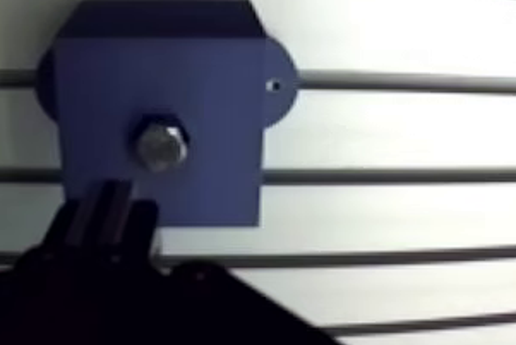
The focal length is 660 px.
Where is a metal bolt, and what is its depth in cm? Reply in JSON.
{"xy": [160, 141], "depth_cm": 22.8}
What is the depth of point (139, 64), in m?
0.225
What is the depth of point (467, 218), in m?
0.341
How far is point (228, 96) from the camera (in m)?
0.232
